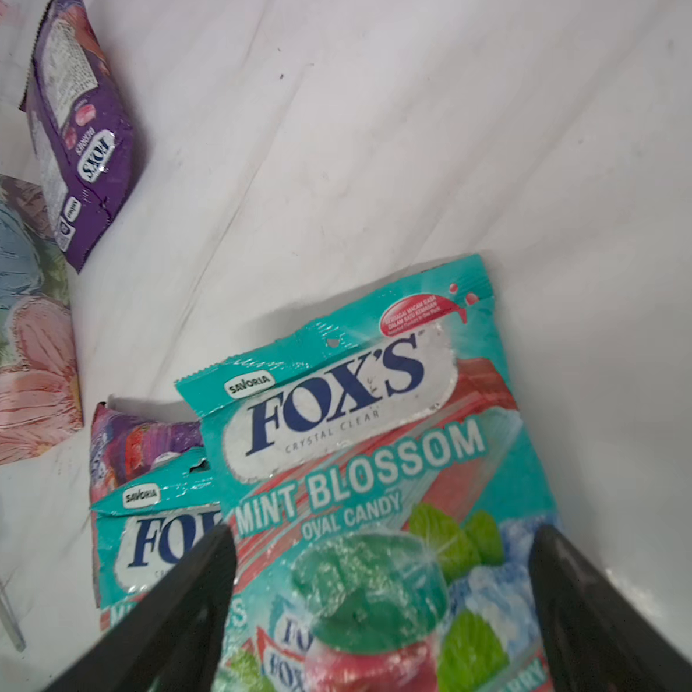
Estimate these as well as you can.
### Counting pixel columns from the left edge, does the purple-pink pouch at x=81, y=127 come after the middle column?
No

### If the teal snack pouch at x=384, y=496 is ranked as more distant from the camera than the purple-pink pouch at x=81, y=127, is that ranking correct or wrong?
Wrong

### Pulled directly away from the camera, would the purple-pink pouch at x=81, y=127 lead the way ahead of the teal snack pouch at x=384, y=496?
Yes

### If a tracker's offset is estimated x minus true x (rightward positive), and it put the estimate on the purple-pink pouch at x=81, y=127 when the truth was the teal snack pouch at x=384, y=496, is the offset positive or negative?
Negative

